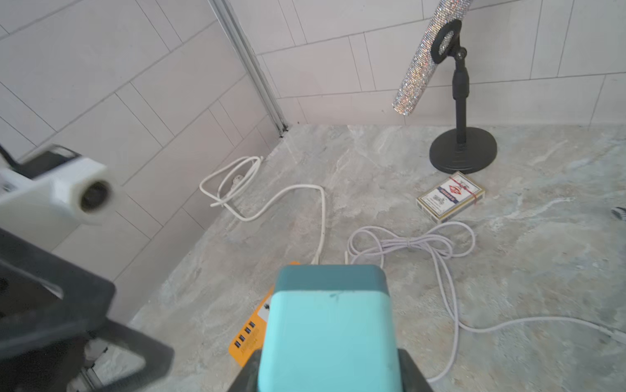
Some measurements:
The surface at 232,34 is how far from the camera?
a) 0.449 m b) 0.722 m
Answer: b
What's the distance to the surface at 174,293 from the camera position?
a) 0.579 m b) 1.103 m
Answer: a
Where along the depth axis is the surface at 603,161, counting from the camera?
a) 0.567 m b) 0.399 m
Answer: b
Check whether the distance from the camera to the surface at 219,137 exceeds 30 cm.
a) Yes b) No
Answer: a
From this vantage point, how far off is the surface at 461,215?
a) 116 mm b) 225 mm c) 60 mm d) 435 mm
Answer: d
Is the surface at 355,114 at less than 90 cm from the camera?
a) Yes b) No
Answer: a
